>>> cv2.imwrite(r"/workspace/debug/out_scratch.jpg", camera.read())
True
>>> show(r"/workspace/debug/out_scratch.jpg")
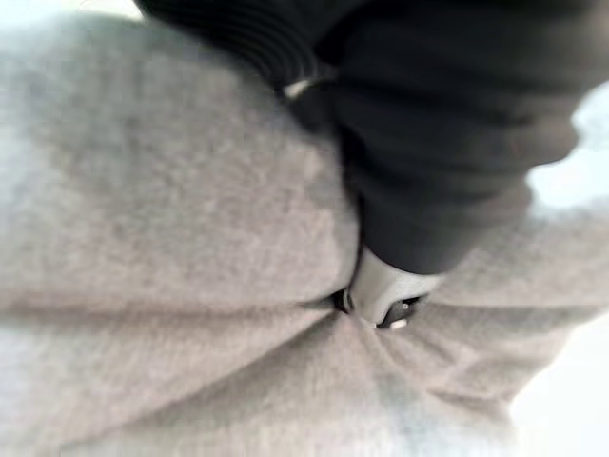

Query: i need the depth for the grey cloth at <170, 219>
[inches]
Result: That's 2.6 inches.
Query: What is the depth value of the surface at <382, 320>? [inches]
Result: Close to 3.5 inches.
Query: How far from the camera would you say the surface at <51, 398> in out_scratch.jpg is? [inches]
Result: 2.4 inches, roughly.
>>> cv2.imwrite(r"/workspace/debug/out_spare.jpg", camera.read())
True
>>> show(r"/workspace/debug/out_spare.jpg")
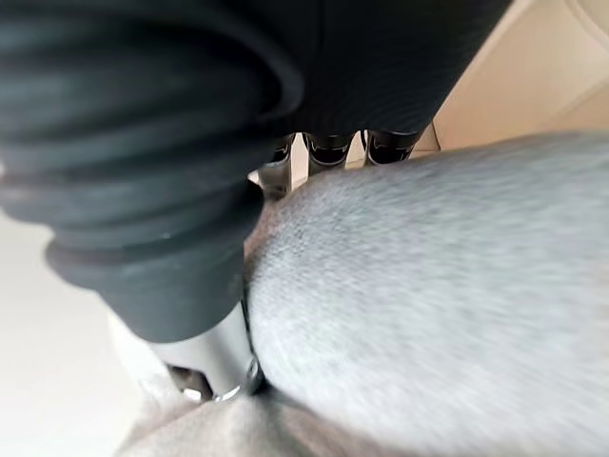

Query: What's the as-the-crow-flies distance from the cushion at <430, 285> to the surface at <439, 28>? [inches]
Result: 2.0 inches or so.
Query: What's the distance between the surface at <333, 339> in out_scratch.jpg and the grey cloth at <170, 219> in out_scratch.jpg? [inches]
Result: Close to 2.2 inches.
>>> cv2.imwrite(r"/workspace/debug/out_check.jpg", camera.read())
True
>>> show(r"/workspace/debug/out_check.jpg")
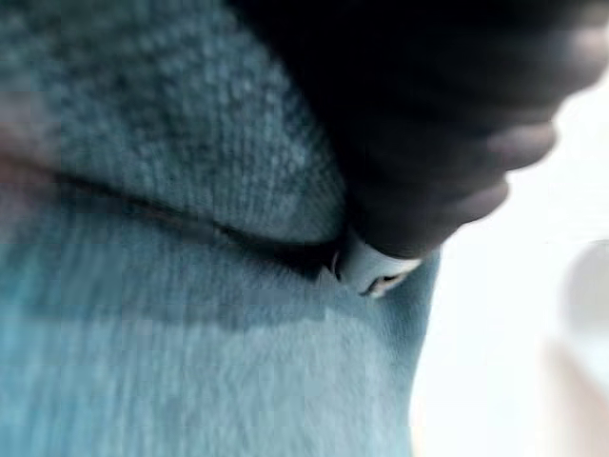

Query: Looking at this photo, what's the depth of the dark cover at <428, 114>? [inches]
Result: 2.0 inches from the camera.
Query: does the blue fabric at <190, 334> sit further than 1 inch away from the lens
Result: Yes.
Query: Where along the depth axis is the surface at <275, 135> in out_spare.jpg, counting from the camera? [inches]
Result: Close to 2.5 inches.
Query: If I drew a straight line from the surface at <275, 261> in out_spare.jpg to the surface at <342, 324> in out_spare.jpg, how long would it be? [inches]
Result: About 1.0 inches apart.
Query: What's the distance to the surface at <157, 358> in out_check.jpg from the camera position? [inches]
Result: 2.7 inches from the camera.
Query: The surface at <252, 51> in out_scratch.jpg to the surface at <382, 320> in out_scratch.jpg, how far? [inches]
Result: About 3.1 inches, straight-line.
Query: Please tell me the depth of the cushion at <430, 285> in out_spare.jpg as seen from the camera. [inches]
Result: The cushion at <430, 285> in out_spare.jpg sits about 2.6 inches away.
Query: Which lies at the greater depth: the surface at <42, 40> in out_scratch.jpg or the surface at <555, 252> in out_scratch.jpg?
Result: The surface at <555, 252> in out_scratch.jpg is the farther one.
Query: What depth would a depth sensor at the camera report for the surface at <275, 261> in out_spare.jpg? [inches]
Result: The surface at <275, 261> in out_spare.jpg sits about 3.2 inches away.
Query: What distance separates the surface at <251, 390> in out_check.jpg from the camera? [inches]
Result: That's 3.1 inches.
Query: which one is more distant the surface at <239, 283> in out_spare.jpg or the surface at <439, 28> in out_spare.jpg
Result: The farther one is the surface at <239, 283> in out_spare.jpg.
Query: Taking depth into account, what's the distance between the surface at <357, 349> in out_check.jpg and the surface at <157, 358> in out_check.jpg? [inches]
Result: Best guess: 2.9 inches.
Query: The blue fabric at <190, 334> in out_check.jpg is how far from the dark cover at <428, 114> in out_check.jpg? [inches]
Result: Roughly 2.9 inches in a straight line.
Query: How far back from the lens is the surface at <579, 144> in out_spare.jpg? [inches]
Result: It's about 2.3 inches away.
